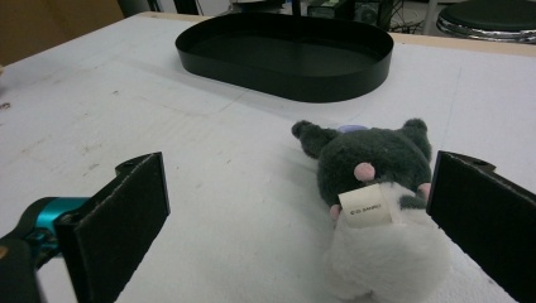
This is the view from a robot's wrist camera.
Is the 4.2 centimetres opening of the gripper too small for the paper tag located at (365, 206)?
no
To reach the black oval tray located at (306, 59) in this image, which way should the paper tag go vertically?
up
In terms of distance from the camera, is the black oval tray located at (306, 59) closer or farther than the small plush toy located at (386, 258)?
farther
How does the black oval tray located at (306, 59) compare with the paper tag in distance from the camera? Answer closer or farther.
farther
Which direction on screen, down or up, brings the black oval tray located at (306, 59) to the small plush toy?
down
